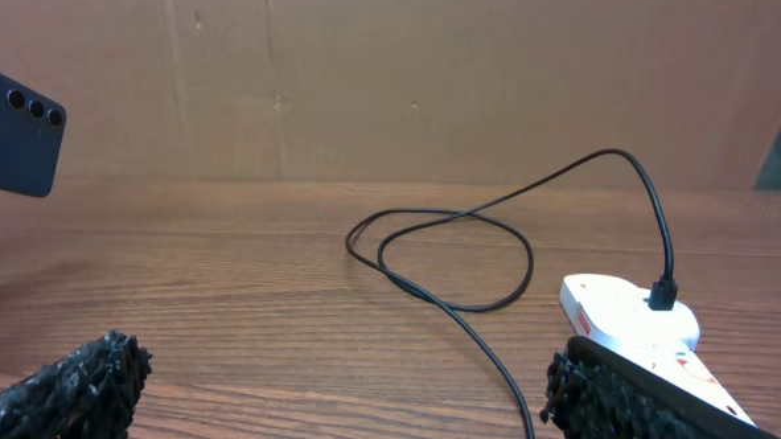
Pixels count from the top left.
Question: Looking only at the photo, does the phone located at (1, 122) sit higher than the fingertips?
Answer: Yes.

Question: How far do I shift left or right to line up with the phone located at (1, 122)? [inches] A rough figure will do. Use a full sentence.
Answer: The off-center distance of the phone located at (1, 122) from the gripper centerline is 9 in left.

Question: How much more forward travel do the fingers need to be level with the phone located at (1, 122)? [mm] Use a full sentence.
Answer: The gripper's remaining advance to be level with the phone located at (1, 122) is 206 mm.

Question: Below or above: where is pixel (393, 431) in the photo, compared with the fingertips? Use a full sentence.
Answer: In the photo, pixel (393, 431) is below the fingertips.

